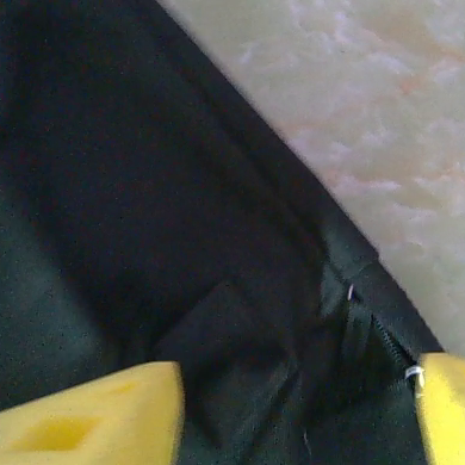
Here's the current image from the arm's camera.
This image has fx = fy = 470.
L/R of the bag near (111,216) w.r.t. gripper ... left
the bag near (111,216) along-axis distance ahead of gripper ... 130 mm
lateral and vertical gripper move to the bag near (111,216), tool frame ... left: 88 mm / down: 29 mm
